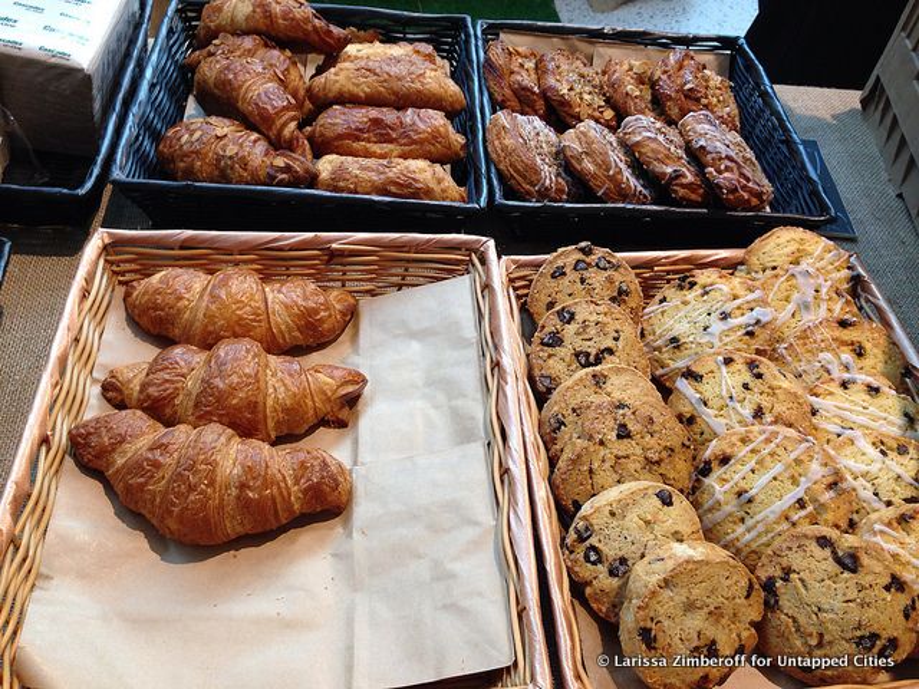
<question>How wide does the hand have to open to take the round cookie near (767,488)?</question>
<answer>around 0.098 m</answer>
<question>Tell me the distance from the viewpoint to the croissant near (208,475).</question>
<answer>around 0.681 m</answer>
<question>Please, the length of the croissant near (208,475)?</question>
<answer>around 0.176 m</answer>
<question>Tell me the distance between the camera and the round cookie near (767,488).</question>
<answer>around 0.681 m</answer>
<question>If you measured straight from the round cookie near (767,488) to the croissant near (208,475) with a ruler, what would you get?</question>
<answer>around 0.351 m</answer>
